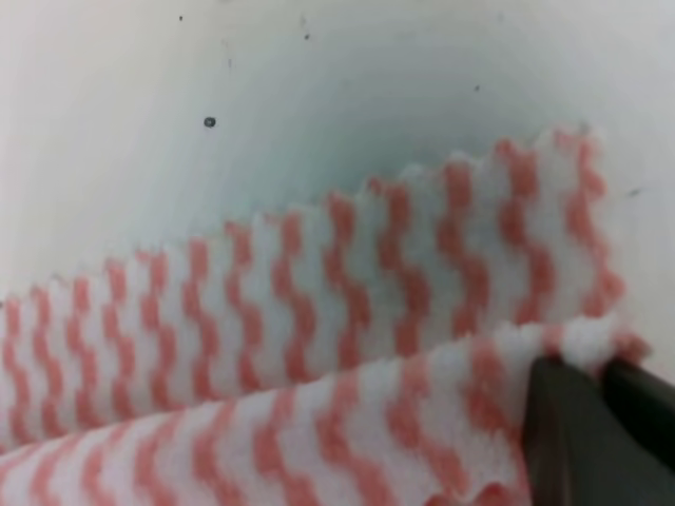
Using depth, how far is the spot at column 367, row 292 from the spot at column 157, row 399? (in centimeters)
6.9 centimeters
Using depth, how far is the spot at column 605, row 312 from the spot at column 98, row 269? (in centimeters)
14.0 centimeters
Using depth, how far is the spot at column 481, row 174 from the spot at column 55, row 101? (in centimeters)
14.1 centimeters
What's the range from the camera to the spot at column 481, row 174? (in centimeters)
14.8 centimeters
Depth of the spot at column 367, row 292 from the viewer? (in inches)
6.2 inches
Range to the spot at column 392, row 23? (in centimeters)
16.4 centimeters
